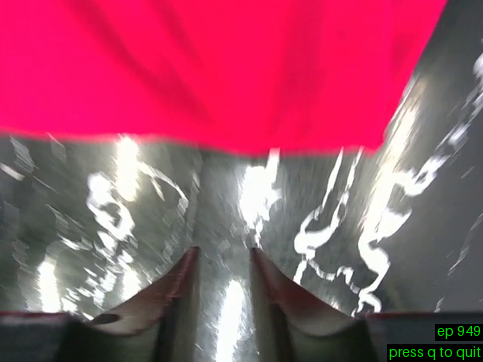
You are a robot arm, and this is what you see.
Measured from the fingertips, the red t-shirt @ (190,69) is 9.3 centimeters away.
